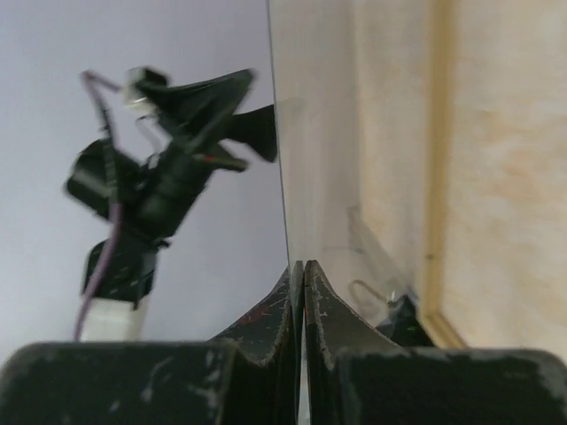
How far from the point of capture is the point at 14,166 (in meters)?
0.611

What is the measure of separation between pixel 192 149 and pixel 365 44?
0.301 meters

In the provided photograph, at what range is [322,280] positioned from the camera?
0.389ft

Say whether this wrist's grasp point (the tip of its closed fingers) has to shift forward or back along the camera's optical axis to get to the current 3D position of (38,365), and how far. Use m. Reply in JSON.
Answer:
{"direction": "back", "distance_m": 0.115}

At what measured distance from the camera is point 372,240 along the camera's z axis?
621 millimetres

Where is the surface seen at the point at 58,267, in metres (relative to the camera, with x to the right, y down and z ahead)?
(-0.388, 0.096, 0.694)

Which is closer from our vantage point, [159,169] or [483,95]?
[483,95]

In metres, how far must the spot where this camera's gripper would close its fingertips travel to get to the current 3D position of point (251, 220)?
0.560

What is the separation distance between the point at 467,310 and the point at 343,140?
367 millimetres

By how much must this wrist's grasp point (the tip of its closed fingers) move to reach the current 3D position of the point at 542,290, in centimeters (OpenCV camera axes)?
(16.9, 3.2, 9.7)

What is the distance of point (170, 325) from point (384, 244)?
0.462 metres

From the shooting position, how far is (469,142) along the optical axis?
0.993 feet

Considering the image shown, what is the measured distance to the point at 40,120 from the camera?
0.587m

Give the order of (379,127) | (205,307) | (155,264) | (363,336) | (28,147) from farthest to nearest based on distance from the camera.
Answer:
(205,307)
(28,147)
(379,127)
(155,264)
(363,336)

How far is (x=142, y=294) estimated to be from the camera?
420mm

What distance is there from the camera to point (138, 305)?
0.417m

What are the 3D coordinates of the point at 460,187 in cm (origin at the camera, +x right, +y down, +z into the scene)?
(15.7, -2.3, 32.9)

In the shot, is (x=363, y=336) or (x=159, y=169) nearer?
(x=363, y=336)

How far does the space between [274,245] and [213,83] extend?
16.95 inches

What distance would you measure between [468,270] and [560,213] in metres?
0.129

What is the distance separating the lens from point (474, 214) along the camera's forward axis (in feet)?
1.032

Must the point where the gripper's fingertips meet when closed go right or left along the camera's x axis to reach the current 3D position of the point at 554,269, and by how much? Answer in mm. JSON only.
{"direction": "right", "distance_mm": 167}

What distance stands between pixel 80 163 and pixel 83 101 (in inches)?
9.03

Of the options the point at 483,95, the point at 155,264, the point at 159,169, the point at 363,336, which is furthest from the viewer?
the point at 155,264

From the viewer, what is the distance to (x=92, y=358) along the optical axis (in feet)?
0.112

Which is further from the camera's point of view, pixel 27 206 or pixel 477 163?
pixel 27 206

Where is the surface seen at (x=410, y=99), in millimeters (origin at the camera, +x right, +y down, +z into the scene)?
(135, -120, 397)
